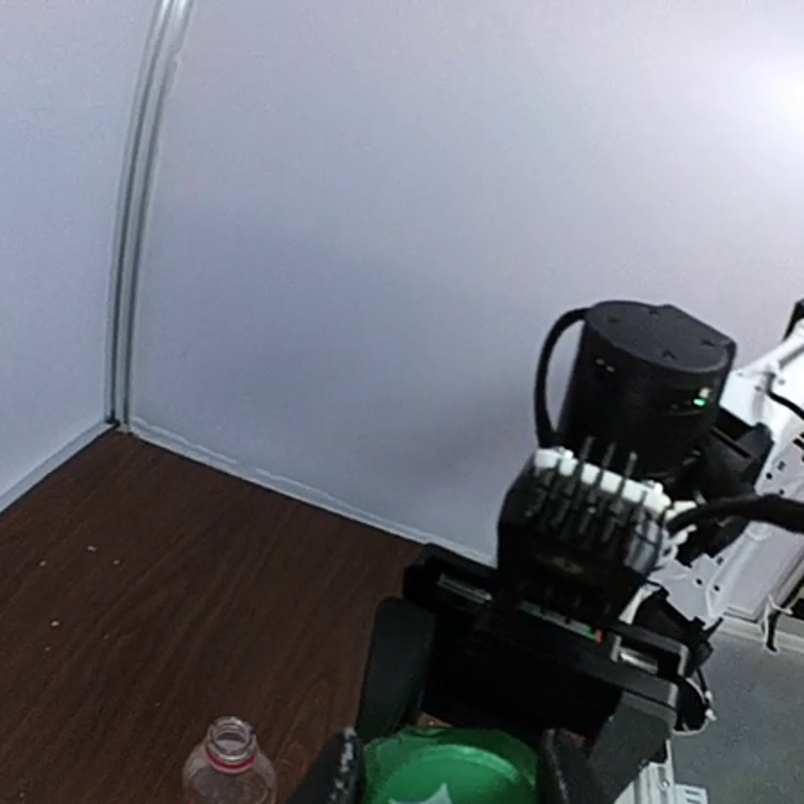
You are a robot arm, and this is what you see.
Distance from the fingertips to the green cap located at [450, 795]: 1.6 cm.
